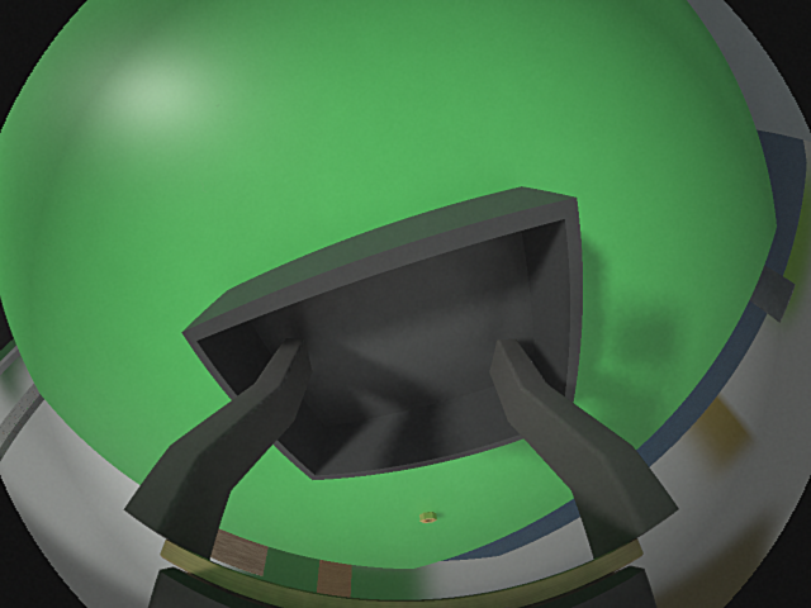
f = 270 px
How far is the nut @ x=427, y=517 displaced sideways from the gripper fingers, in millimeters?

right by 25 millimeters

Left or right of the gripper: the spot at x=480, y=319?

right

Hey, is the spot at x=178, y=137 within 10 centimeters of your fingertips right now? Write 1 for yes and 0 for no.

0

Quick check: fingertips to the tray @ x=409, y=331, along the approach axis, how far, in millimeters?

10 millimeters

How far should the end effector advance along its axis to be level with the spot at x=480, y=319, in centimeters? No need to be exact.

1 centimeter

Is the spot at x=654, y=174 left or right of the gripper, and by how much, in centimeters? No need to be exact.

right by 13 centimeters

